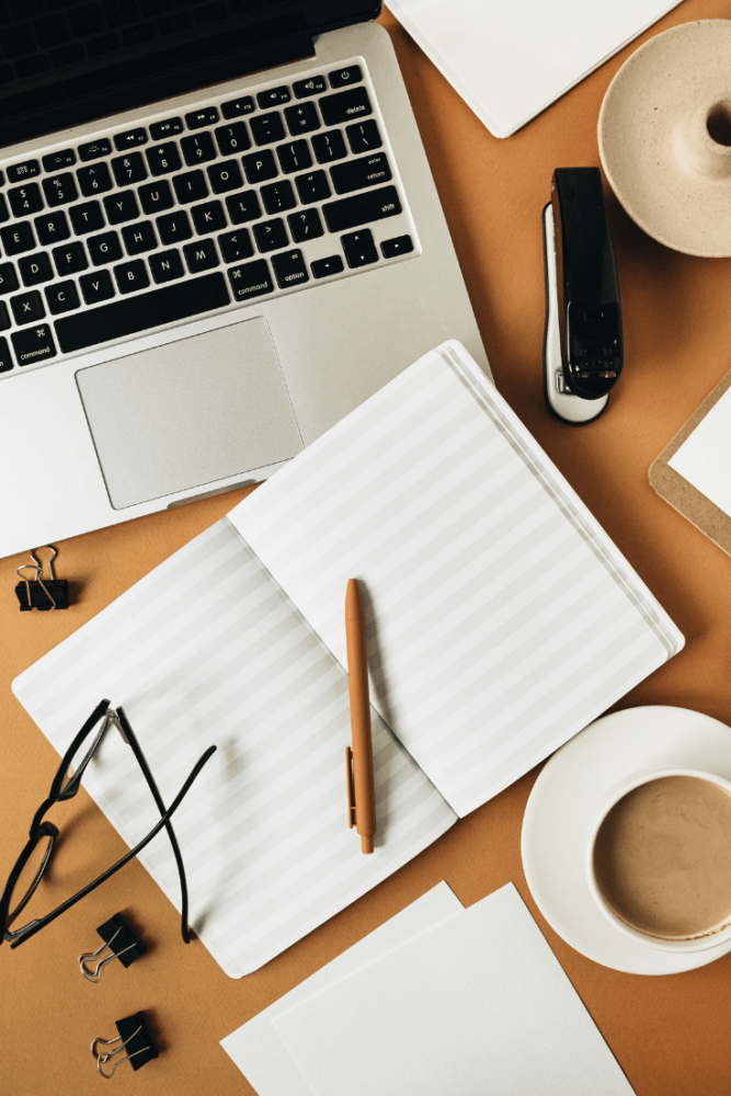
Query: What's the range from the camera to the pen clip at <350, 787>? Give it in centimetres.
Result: roughly 48 centimetres
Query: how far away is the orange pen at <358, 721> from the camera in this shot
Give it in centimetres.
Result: roughly 48 centimetres
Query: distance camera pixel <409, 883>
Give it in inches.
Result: roughly 20 inches
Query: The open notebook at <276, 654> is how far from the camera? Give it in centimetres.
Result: roughly 49 centimetres
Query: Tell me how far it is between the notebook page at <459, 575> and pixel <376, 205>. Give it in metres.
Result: roughly 0.20 metres
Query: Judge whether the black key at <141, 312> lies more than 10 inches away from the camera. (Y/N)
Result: Y
